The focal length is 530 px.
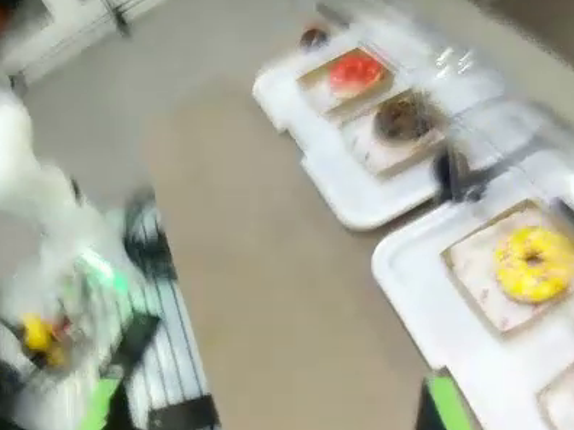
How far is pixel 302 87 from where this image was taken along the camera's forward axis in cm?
93.1

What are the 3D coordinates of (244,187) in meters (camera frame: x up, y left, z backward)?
(0.044, 0.067, -0.824)

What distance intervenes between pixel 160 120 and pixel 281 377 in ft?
2.121

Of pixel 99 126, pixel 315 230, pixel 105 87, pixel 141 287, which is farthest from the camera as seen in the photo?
pixel 105 87

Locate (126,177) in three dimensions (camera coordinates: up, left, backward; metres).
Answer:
(0.186, 0.764, -2.433)

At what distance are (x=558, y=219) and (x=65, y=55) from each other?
157.23 inches

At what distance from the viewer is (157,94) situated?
2856 millimetres

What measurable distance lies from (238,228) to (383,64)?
37.3 centimetres

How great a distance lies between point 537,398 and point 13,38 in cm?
413.7

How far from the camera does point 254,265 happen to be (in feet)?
2.344

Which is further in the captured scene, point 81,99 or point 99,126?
point 81,99

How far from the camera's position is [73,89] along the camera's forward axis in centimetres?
338.8

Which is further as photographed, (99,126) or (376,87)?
(99,126)

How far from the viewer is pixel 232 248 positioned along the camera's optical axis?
2.460 feet

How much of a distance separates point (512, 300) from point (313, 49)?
2.027 feet

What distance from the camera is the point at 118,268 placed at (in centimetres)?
98.7

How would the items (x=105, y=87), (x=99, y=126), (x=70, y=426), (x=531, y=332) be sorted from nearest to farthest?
(x=531, y=332), (x=70, y=426), (x=99, y=126), (x=105, y=87)

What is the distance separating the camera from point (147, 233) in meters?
1.019

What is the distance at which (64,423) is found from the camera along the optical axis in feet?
2.668

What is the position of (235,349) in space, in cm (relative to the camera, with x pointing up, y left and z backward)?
(-16.8, 6.3, -63.7)

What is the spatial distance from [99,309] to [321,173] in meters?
0.519

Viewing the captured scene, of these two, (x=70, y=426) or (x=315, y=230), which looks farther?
(x=70, y=426)

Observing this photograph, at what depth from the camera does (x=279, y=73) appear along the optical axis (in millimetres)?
970
